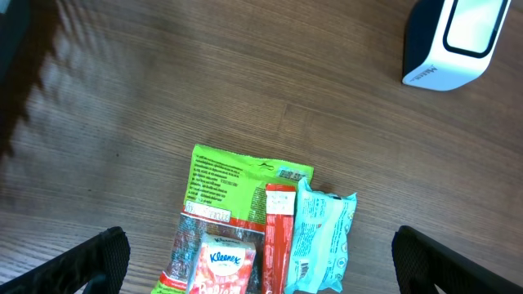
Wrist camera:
Turn the picture a quarter turn counterclockwise: would the green packet located at x=230, y=175 be below or above the pale teal plastic packet located at x=325, y=211? Format: JSON
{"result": "below"}
When swapping the green packet located at x=230, y=175 and the pale teal plastic packet located at x=325, y=211, which object travels toward the right of the frame: the green packet located at x=230, y=175 or the pale teal plastic packet located at x=325, y=211? Format: JSON
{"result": "the green packet"}
